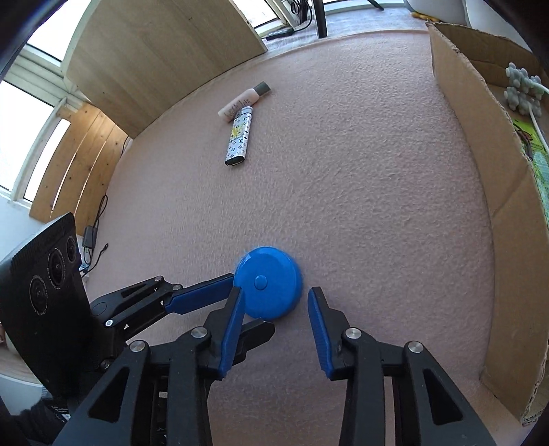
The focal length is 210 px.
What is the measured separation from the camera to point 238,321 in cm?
9.4

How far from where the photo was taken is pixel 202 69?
12.67 inches

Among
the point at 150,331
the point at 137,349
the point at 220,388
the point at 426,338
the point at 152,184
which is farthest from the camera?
the point at 152,184

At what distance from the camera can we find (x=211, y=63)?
30.9 cm

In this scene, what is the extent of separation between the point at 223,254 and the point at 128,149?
65.9 centimetres

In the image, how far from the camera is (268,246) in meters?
0.144

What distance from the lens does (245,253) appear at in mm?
167

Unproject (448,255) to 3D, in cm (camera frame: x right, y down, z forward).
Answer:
(10.2, 1.0, 9.3)

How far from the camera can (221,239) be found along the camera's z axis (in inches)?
7.27

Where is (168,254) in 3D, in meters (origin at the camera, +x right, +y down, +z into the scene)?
(-0.123, 0.019, 0.224)

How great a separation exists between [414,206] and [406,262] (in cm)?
3.6

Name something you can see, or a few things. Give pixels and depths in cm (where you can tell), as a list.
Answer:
- wooden board (164, 51)
- disc (271, 281): 13.2 cm

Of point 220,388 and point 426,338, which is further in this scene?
point 220,388

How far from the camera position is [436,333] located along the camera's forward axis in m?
0.085

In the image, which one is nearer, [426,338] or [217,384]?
[426,338]

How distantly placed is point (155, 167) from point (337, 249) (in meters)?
0.351

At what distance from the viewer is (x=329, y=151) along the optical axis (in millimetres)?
154

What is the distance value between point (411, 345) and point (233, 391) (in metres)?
0.141
